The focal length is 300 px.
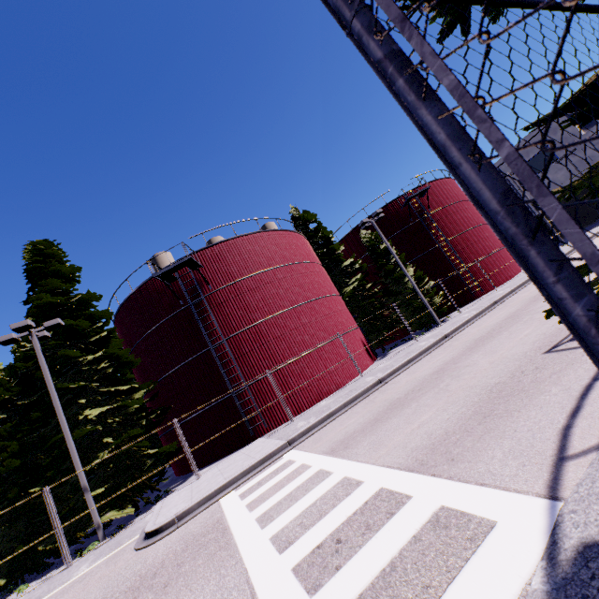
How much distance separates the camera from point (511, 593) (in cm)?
245

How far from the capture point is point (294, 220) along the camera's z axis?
30.3m

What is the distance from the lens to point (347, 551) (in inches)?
158

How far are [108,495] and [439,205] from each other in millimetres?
33413

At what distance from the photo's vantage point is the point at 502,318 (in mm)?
13398

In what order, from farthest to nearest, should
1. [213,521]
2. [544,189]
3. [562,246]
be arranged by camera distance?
[562,246] → [213,521] → [544,189]

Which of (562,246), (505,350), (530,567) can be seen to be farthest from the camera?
(562,246)

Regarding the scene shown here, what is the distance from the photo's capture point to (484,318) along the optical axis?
1593 centimetres

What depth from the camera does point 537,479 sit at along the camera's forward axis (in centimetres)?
345

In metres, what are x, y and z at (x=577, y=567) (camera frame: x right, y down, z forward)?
(2.16, 2.08, 2.33)

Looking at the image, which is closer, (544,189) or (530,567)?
(544,189)

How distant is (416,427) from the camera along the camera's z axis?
682cm

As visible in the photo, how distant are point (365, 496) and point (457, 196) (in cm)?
3320

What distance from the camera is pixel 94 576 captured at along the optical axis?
9156mm

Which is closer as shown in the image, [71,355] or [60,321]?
[60,321]

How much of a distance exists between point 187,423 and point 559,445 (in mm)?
18885

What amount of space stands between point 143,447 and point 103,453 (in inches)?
77.4

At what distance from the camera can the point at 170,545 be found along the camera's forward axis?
8.09 meters

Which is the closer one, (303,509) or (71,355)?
(303,509)

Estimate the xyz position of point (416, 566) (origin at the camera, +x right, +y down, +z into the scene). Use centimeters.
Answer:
(125, 285, 319)

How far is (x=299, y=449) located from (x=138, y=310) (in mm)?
15208

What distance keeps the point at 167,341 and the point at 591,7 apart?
20.7m

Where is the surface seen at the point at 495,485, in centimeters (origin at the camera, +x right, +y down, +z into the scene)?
(244, 231, 372)
